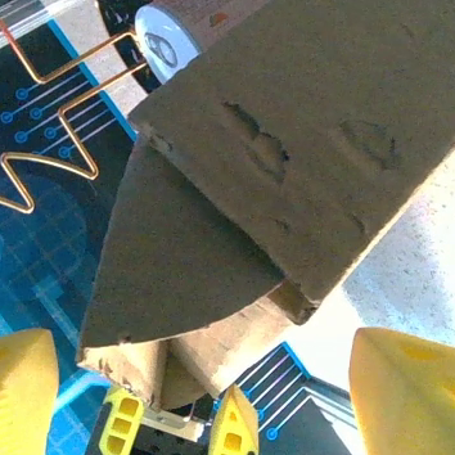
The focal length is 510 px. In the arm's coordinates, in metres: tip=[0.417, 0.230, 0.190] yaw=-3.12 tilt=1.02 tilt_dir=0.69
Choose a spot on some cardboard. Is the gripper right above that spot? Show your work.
Cardboard: pixel (311, 122)
Spot straight below the gripper: (278, 290)
Error right in the image ≈ -0.021 m (measured in the arm's xy plane; from this camera angle, the point appears right of the landing spot)
Error up in the image ≈ 0.008 m
Image right, in the arm's axes = (cos(yaw), sin(yaw)) = (cos(-3.12), sin(-3.12)) = (-1.000, -0.022)
Image up, in the arm's axes = (-sin(yaw), cos(yaw)) = (0.022, -1.000)
Move = error right × image right + error up × image up = -0.021 × (-1.000, -0.022) + 0.008 × (0.022, -1.000) = (0.021, -0.008) m
New position = tip + move = (0.417, 0.230) + (0.021, -0.008) = (0.438, 0.222) m
Length of the move = √(0.021² + (-0.008)²) = 0.022 m
Lined up (within 0.02 m)? 0.022 ≥ 0.02, so no
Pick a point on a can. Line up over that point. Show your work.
Can: pixel (194, 14)
Spot straight below the gripper: (278, 290)
Error right in the image ≈ -0.164 m
Error up in the image ≈ -0.101 m (measured in the arm's xy plane; from this camera angle, the point appears above the landing spot)
Image right, in the arm's axes = (cos(yaw), sin(yaw)) = (cos(-3.12), sin(-3.12)) = (-1.000, -0.022)
Image up, in the arm's axes = (-sin(yaw), cos(yaw)) = (0.022, -1.000)
Move = error right × image right + error up × image up = -0.164 × (-1.000, -0.022) + (-0.101) × (0.022, -1.000) = (0.162, 0.105) m
New position = tip + move = (0.417, 0.230) + (0.162, 0.105) = (0.579, 0.335) m
Length of the move = √(0.162² + 0.105²) = 0.193 m
Lined up before the move (within 0.02 m)? 0.193 ≥ 0.02, so no
